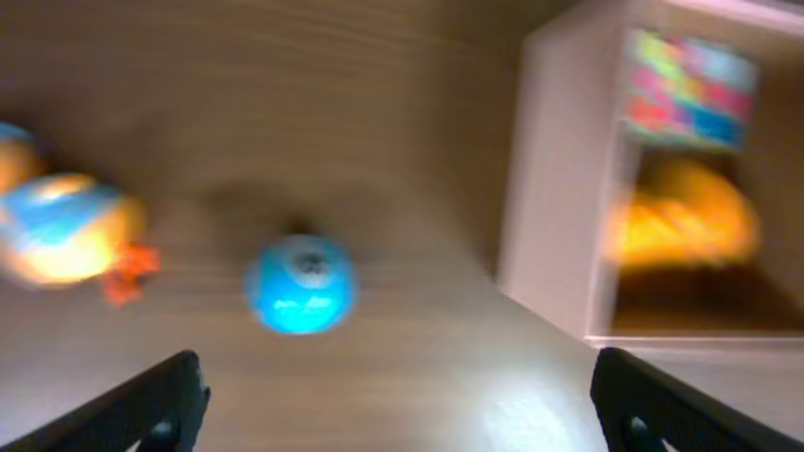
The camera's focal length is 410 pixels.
To line the gripper up with the ball located at (303, 281), it needs to move 5 centimeters left.
The gripper's remaining advance to be level with the ball located at (303, 281) is 12 centimeters.
